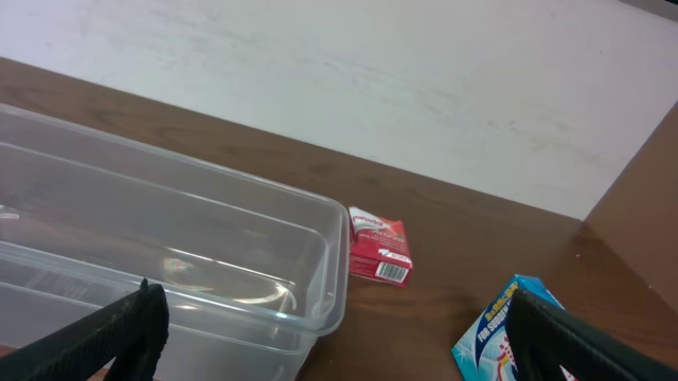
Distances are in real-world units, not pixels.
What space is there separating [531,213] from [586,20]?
0.326 metres

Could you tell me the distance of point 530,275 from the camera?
462 mm

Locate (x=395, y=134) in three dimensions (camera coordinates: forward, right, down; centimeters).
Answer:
(60.2, 10.5, -9.5)

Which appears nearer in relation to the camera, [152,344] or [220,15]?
[152,344]

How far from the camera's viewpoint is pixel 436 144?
608mm

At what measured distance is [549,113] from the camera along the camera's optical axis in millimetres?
575

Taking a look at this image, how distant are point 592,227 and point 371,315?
0.578 m

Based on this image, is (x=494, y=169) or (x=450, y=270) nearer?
(x=450, y=270)

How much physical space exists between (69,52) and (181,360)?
23.12 inches

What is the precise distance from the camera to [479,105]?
1.875ft

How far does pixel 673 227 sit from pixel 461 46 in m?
0.432

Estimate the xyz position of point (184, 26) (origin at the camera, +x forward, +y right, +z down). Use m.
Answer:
(0.529, -0.234, -0.252)

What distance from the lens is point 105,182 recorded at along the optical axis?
0.907 ft

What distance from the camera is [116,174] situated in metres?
0.272

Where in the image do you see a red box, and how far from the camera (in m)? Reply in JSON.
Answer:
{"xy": [378, 246], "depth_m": 0.362}

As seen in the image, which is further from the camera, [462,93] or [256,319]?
[462,93]

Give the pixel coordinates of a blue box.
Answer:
(498, 333)

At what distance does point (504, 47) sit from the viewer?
0.527 m

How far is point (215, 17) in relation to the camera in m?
0.521
